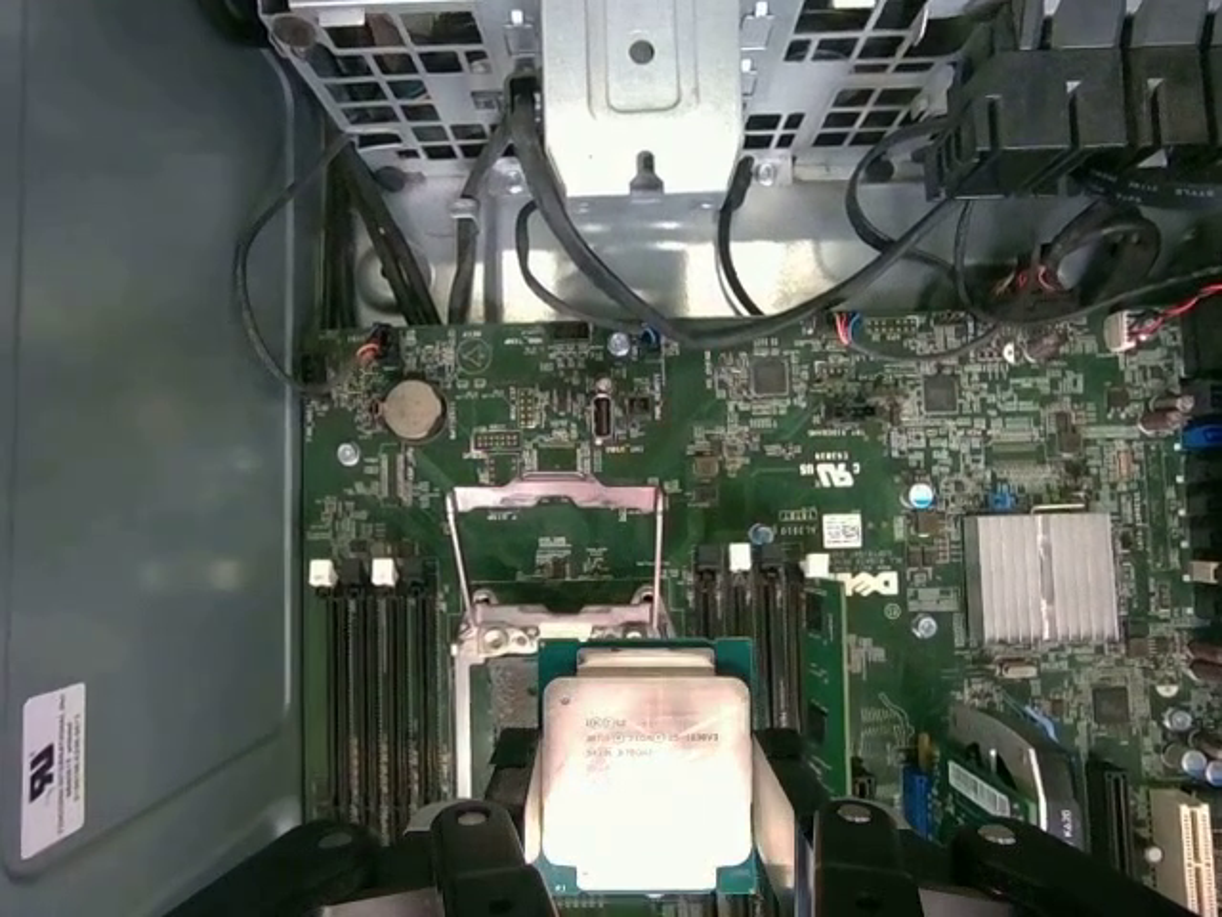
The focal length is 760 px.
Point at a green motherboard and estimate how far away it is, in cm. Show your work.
Location: (795, 453)
Edge pixels: (312, 580), (1191, 587)
Size in the image = √((1191 − 312)² + (587 − 580)²) = 879 px
Actual size ≈ 29.0 cm
Depth = focal length × actual size ÷ size in the image = 760 × 29.0 ÷ 879 = 25.1 cm
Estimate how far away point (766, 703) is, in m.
0.249
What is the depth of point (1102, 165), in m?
0.196
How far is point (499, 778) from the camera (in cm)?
13.2
